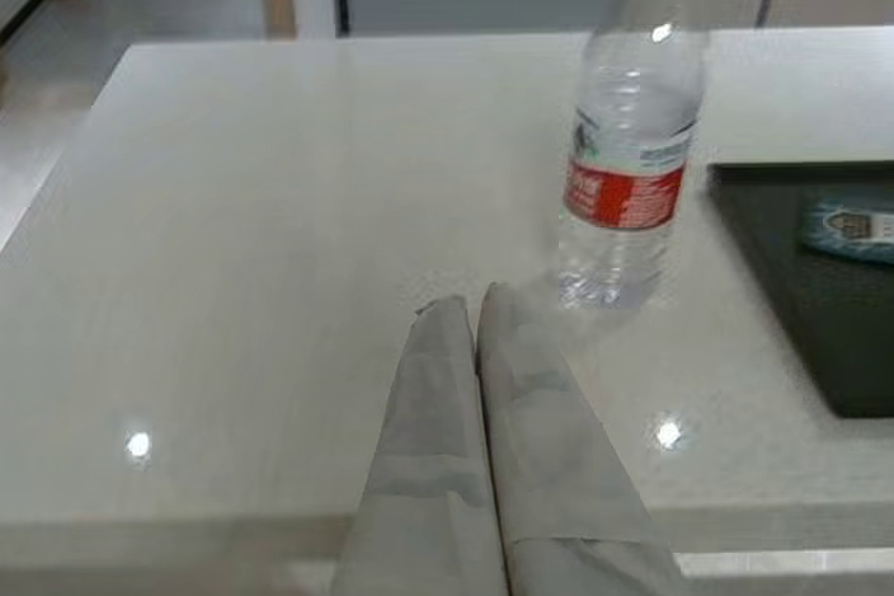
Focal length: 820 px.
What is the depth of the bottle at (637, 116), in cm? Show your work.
Physical size ≈ 6.1 cm
Edge pixels: (577, 105), (694, 127)
Size in the image = √((694 - 577)² + (127 - 105)²) = 119 px
Distance = focal length × physical size / size in the image = 820 × 6.1 / 119 = 42.0 cm
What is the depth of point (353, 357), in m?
0.461
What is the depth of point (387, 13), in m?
1.924
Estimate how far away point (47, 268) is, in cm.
52.4
